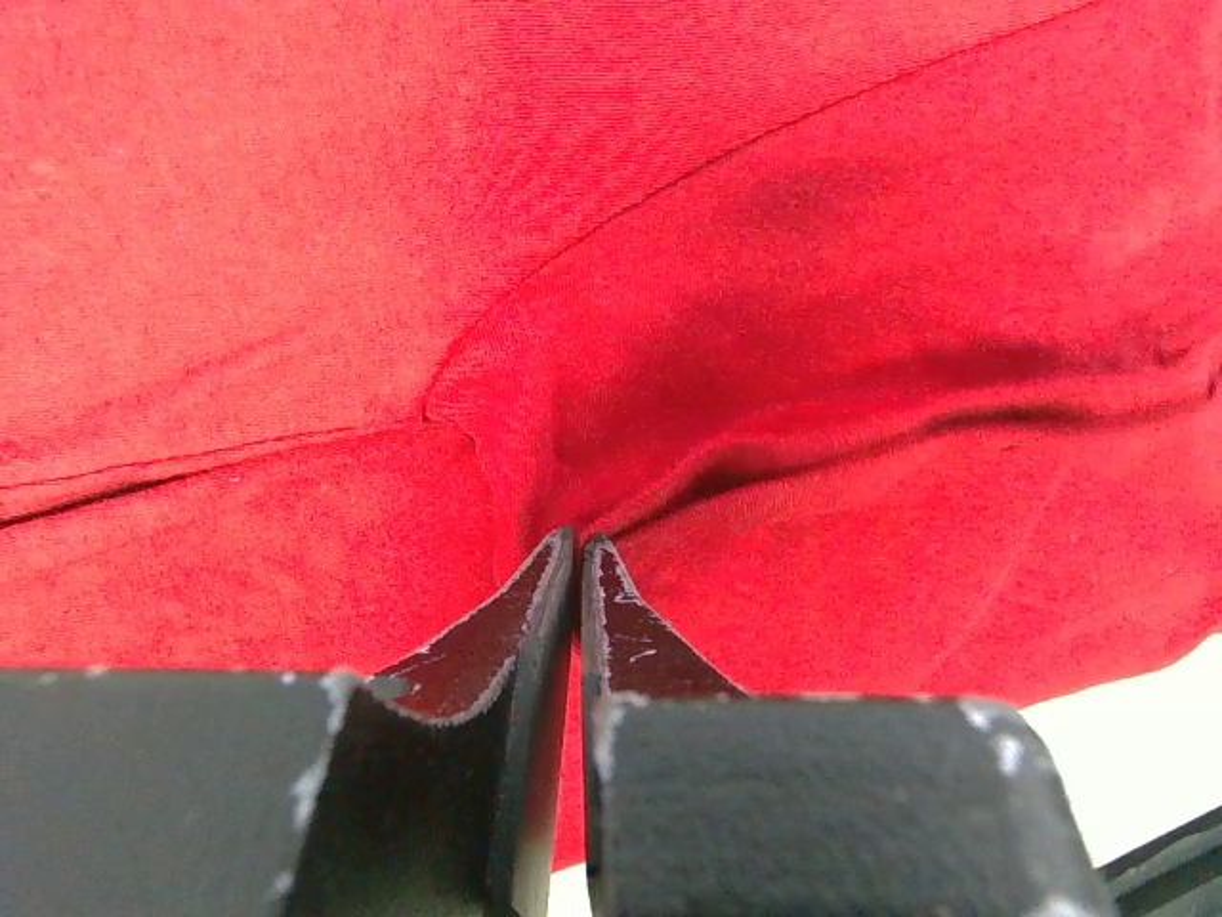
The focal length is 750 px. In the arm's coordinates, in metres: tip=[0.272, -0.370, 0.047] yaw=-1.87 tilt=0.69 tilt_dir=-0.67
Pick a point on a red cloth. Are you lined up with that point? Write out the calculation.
Red cloth: pixel (821, 300)
Going straight down, the gripper lands at: (559, 525)
Gap right in the picture ≈ 0.060 m
Gap up in the picture ≈ 0.049 m
Picture right, in the arm's axes = (cos(yaw), sin(yaw)) = (cos(-1.87), sin(-1.87)) = (-0.295, -0.956)
Picture up, in the arm's axes = (-sin(yaw), cos(yaw)) = (0.956, -0.295)
Move = gap right * picture right + gap up * picture up = 0.060 * (-0.295, -0.956) + 0.049 * (0.956, -0.295) = (0.029, -0.072) m
New position = tip + move = (0.272, -0.370) + (0.029, -0.072) = (0.301, -0.442) m
Distance to move = sqrt(0.029^2 + (-0.072)^2) = 0.078 m
Lined up (within 0.02 m)? 0.078 >= 0.02, so no
